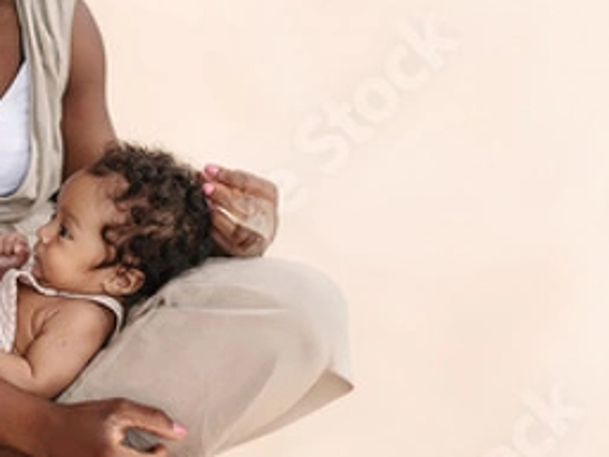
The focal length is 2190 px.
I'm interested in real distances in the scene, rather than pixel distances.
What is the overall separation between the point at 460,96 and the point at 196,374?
1673 millimetres

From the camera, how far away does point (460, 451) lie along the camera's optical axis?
10.6 feet

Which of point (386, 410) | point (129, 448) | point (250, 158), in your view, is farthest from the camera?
point (250, 158)

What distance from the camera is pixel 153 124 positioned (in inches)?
164

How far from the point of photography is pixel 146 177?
9.25 feet

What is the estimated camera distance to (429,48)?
436 centimetres

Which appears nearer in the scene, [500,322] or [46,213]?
[46,213]

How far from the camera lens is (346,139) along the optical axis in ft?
13.7

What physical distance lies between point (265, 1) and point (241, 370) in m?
1.72

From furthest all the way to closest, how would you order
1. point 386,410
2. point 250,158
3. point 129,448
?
point 250,158 → point 386,410 → point 129,448

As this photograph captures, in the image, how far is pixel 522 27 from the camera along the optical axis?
4370 millimetres

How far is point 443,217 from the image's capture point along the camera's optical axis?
160 inches

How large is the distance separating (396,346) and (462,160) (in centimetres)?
72

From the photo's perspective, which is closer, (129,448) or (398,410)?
(129,448)

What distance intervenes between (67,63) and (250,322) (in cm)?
49

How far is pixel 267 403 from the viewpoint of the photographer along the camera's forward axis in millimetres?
2817

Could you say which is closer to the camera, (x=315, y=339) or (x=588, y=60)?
(x=315, y=339)

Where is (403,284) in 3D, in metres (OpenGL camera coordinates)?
(0.17, -0.10, -3.84)

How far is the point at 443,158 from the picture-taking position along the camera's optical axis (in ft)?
13.9

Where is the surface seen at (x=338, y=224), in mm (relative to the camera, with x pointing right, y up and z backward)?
(64, 7, -4043)

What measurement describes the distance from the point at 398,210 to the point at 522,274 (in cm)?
31

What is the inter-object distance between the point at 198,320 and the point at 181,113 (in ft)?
4.90

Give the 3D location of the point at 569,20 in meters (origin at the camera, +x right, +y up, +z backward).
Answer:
(0.53, 0.42, -4.37)
